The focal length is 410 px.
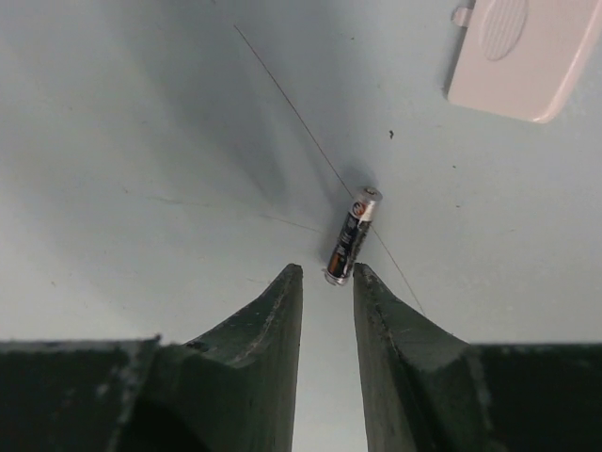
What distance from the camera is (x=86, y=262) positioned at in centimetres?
19.7

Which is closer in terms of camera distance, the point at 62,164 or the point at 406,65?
the point at 406,65

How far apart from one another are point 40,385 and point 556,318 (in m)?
0.179

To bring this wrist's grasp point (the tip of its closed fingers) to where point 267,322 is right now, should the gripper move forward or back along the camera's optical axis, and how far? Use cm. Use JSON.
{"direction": "back", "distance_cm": 5.8}

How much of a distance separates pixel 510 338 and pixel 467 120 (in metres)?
0.099

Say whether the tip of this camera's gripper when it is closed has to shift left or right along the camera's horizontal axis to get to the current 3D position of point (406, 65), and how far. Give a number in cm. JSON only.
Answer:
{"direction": "right", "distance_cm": 2.3}

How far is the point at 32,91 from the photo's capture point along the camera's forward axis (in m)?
0.158

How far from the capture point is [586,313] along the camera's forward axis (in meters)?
0.154

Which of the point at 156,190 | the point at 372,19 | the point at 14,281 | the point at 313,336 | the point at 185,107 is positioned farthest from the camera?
the point at 14,281

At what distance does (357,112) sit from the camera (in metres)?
0.135

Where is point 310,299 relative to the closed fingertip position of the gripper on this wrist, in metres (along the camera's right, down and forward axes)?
(-0.006, 0.015, 0.031)

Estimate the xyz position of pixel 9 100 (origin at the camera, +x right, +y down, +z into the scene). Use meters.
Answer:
(-0.111, -0.048, 0.162)

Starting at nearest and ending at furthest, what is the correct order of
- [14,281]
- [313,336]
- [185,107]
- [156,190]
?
[185,107]
[156,190]
[313,336]
[14,281]

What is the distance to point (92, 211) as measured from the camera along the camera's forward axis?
18.1cm

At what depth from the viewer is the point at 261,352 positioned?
72mm

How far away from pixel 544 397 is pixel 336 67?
0.389ft

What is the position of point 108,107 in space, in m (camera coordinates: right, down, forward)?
(-0.071, -0.044, 0.154)

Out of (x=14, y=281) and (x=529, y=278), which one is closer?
(x=529, y=278)

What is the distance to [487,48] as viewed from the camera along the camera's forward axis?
0.115m

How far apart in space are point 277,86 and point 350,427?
182mm

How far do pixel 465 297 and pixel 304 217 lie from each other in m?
0.074

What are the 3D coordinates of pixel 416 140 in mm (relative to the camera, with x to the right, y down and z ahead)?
(39, -29, 135)

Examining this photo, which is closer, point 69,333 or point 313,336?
point 313,336

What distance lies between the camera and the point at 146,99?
0.490 feet

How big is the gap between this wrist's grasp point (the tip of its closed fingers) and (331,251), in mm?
18

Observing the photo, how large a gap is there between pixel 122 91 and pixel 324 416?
0.184m

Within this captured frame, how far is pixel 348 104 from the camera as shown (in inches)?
5.29
